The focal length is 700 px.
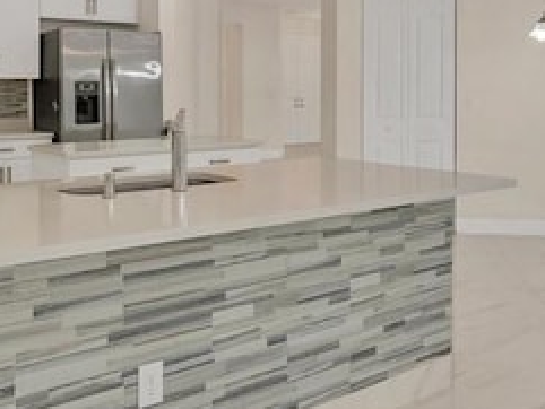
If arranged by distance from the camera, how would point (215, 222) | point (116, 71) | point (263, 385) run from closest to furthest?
1. point (215, 222)
2. point (263, 385)
3. point (116, 71)

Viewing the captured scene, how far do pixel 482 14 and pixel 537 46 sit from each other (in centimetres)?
51

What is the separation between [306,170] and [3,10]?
352 centimetres

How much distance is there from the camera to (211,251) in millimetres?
2185

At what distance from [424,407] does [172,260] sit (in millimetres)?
1272

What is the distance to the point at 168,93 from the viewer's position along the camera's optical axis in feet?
19.9

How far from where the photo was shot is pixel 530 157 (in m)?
5.73

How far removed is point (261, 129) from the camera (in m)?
10.5

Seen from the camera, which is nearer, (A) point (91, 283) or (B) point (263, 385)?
(A) point (91, 283)

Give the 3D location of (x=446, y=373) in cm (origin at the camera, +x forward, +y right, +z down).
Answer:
(296, 70, 66)

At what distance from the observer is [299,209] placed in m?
2.04

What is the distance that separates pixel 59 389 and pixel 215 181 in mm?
952

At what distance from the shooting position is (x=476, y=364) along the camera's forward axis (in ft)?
10.5

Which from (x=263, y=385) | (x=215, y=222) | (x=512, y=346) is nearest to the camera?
(x=215, y=222)

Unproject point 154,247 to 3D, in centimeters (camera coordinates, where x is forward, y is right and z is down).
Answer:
(206, -34, 11)

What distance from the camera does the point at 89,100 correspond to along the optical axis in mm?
5271

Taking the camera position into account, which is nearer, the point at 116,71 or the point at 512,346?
the point at 512,346

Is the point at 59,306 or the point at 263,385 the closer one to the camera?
the point at 59,306

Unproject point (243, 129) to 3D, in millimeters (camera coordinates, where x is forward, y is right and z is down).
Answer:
(10136, -425, -1115)

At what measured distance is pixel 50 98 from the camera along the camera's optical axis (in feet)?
17.4

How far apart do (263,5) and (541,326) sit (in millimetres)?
7333

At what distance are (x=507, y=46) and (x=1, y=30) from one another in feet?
13.2

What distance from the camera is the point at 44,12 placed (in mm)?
5399
